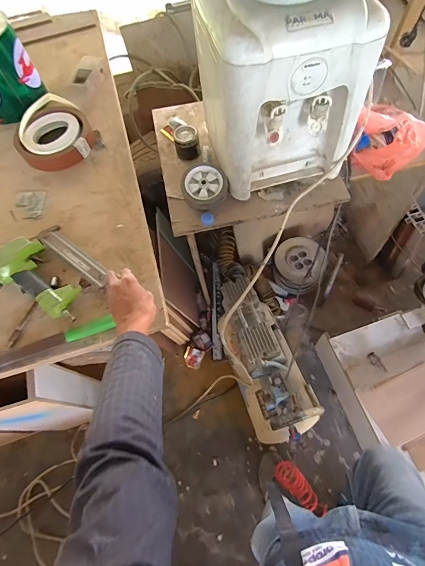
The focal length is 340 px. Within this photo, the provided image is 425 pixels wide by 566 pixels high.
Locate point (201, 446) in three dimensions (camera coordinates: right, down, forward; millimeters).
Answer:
(-39, 616, 1315)

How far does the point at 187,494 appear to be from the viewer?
4.098 feet

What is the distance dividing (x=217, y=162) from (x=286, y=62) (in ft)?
1.288

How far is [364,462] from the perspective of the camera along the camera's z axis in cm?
76.4

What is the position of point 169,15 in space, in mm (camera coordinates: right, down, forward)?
(-163, -1020, 1243)

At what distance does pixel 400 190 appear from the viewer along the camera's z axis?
3.685ft

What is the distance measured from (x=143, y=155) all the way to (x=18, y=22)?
0.522 meters

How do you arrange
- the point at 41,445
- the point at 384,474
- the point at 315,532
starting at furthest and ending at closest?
the point at 41,445 > the point at 384,474 > the point at 315,532

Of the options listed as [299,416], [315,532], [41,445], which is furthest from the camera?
[41,445]

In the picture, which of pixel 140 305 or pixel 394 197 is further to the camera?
pixel 394 197

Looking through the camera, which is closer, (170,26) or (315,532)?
(315,532)

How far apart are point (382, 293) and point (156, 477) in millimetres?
1459

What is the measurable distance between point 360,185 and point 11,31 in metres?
1.267

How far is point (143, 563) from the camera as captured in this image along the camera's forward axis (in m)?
0.244

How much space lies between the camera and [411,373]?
1.112 m

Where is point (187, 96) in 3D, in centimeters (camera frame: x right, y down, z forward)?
(-8.7, -67.3, 118.6)

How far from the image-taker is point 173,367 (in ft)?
4.716

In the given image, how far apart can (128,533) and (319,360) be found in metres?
1.255

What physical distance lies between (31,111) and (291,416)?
1.038 meters

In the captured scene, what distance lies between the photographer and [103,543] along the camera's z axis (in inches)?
10.30

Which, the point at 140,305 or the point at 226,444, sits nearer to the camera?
the point at 140,305

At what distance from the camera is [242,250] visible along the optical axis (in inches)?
61.84

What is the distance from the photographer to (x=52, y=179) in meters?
0.837
